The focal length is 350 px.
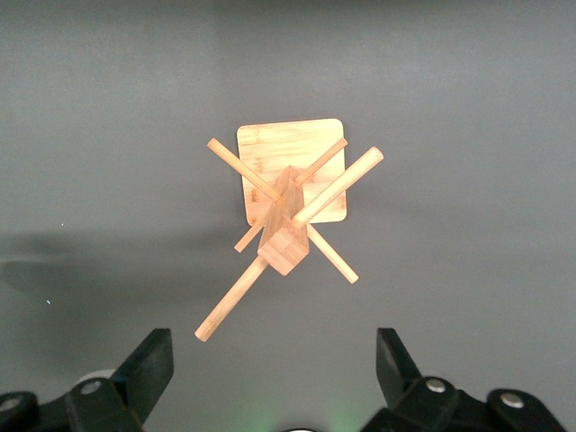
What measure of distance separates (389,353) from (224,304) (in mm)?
147

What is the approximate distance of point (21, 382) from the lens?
2.169 ft

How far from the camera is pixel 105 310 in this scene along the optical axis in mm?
623

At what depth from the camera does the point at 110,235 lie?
1.927 ft

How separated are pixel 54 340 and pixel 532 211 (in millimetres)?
872

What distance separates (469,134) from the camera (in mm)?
540

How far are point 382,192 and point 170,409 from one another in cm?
57.8

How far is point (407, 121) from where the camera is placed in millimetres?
536

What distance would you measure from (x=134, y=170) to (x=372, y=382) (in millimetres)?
570

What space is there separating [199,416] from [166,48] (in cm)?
66.4

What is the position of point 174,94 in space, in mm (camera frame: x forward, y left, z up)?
(530, 178, 187)

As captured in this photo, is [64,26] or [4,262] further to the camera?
[4,262]

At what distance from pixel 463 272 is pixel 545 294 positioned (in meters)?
0.157

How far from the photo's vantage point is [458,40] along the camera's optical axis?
50.6cm

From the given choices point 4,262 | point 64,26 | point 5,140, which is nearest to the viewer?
point 64,26

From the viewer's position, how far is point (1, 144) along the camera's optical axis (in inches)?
21.70

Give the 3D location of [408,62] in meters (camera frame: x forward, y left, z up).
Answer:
(0.515, -0.175, 0.230)

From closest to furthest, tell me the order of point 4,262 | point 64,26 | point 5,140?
point 64,26 → point 5,140 → point 4,262

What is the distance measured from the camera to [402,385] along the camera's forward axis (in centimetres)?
11.3

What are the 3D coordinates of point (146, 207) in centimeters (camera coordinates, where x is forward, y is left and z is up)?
(57.5, 23.9, 1.6)

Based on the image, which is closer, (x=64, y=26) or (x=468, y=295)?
(x=64, y=26)

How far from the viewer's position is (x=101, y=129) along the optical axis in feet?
1.785

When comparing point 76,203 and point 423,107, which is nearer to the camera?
point 423,107
